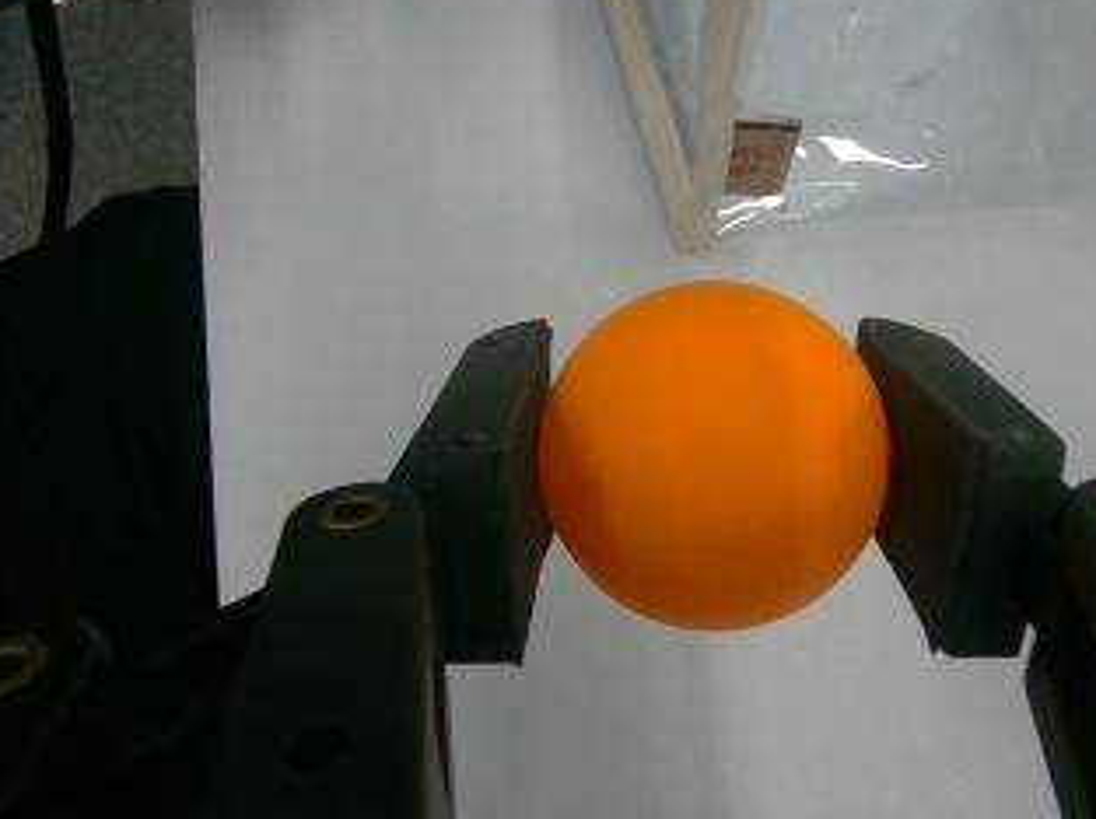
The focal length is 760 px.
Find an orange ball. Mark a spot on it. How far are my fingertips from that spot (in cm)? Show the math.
Where the fingertips would meet: at (710, 443), depth ~ 11.2 cm
Orange ball: at (716, 425), depth ~ 8.7 cm
Forward = object depth - fingertip depth = 8.7 - 11.2 = -2.5 cm
Right of the fingertips ~ -0.1 cm
Down from the fingertips ~ -0.3 cm
Straight-line distance = sqrt(forward**2 + right**2 + down**2) = sqrt((-2.5)**2 + (-0.1)**2 + (-0.3)**2) = 2.5 cm
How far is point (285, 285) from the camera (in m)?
0.258
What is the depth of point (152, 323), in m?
0.369
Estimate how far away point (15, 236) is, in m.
1.061
